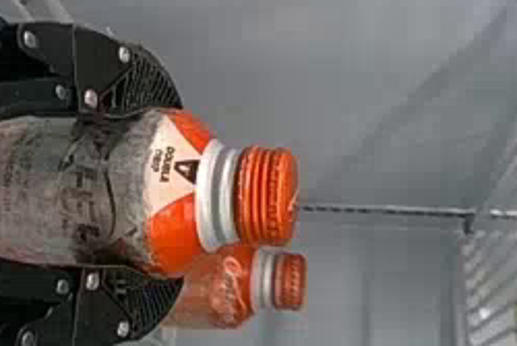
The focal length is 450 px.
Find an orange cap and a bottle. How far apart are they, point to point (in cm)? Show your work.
Orange cap: pixel (265, 197), depth ~ 16.3 cm
Bottle: pixel (131, 193), depth ~ 14.9 cm
Offset in the image plane ~ 4.3 cm
Depth offset = 16.3 - 14.9 = 1.4 cm
Straight-line distance = sqrt(offset in the image plane**2 + depth offset**2) = sqrt(4.3**2 + 1.4**2) = 4.5 cm
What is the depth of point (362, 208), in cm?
45.9
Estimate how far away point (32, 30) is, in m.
0.112
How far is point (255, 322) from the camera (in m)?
0.443
